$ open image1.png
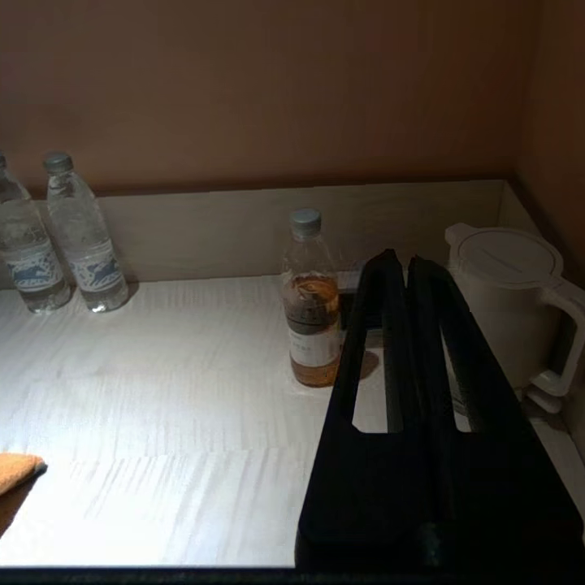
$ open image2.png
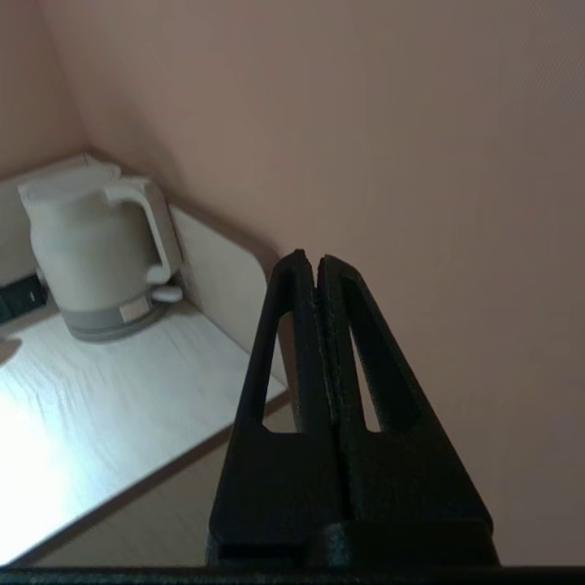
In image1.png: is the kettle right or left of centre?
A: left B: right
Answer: B
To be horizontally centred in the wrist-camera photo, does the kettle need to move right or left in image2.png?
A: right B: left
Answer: A
